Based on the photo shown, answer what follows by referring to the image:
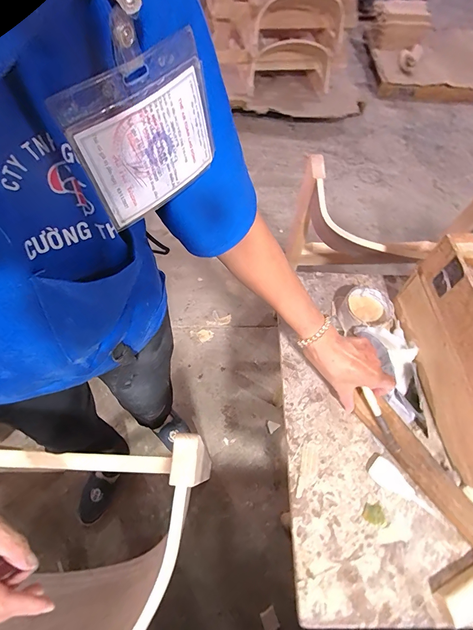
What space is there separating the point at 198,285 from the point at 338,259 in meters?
0.644

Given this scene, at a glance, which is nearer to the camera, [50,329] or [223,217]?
[50,329]

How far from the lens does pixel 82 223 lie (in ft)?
0.661

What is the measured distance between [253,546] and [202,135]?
107.2 cm

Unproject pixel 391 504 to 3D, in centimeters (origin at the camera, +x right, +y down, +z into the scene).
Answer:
(21.3, 26.0, 44.9)

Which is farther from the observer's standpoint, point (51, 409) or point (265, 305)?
point (265, 305)

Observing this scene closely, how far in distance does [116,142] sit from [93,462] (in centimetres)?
67.8

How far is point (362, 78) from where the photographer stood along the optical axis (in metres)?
2.268

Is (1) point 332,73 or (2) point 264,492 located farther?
(1) point 332,73

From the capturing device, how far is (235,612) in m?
0.869

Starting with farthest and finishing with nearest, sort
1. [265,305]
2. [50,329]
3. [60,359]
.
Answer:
[265,305], [60,359], [50,329]

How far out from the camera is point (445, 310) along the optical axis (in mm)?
477

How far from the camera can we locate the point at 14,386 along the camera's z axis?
27.6 centimetres

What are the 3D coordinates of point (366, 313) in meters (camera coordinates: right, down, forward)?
(0.235, -0.002, 0.589)

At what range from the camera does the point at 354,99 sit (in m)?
1.966

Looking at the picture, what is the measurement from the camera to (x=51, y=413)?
0.582 m

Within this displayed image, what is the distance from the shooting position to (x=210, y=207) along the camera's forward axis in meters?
0.283

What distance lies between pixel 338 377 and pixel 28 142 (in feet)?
1.364

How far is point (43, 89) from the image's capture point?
149 mm

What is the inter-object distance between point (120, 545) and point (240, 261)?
0.966m

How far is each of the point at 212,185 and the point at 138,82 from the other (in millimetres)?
102

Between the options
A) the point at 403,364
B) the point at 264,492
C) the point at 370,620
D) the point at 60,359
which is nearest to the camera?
the point at 60,359

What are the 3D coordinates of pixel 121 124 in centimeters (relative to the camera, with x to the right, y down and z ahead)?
(-6.4, -10.6, 18.1)
